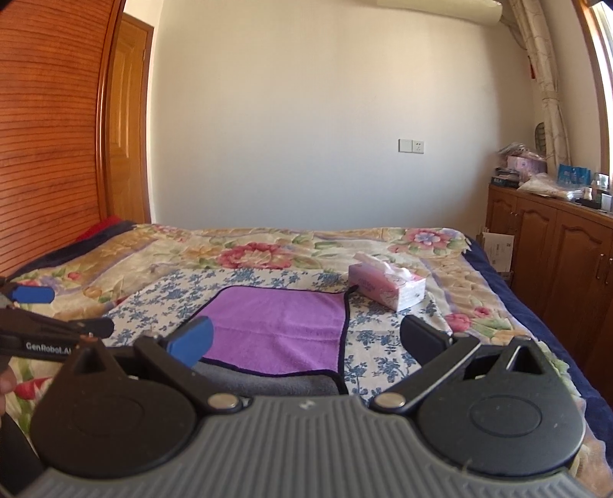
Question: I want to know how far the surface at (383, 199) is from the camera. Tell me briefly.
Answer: It's about 5.9 feet away.

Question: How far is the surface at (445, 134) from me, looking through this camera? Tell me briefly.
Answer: Close to 5.3 feet.

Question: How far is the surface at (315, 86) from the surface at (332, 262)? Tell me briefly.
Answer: Somewhere around 4.5 feet.

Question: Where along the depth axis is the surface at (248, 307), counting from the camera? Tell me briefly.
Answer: The depth is 1.8 feet.

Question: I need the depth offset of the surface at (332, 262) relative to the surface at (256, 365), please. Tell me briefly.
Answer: Estimated 1.6 feet.

